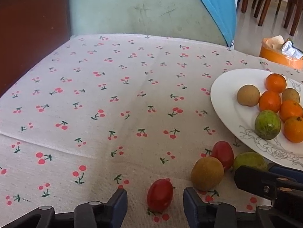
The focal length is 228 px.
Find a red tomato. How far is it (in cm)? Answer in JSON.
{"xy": [160, 195], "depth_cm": 16.3}
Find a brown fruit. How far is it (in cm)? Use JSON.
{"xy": [207, 173], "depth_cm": 17.6}
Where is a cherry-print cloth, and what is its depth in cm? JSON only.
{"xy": [83, 117], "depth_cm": 23.5}
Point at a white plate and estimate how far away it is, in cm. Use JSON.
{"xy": [230, 92], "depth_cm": 28.0}
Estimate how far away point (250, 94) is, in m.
0.255
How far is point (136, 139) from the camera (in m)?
0.217
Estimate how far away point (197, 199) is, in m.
0.118
